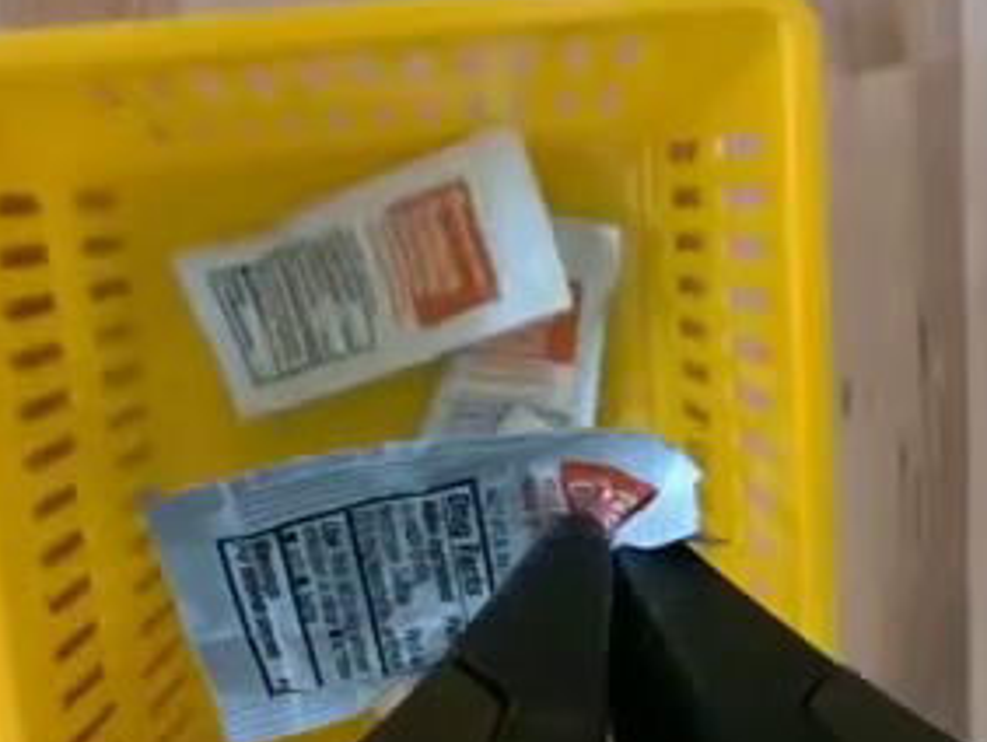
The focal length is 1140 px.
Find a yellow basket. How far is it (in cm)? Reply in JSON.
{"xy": [113, 145], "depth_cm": 17.0}
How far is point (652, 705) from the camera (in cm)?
8.3
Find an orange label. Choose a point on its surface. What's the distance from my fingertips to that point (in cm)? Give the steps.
Where the fingertips would meet: at (611, 593), depth ≈ 11.0 cm
Orange label: at (439, 250), depth ≈ 18.7 cm
Forward = object depth − fingertip depth = 18.7 − 11.0 = 7.7 cm
Right of the fingertips ≈ -2.1 cm
Down from the fingertips ≈ -4.3 cm
Total distance = √(forward² + right² + down²) = √(7.7² + (-2.1)² + (-4.3)²) = 9.1 cm
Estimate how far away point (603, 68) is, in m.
0.156
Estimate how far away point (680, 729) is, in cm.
7.7
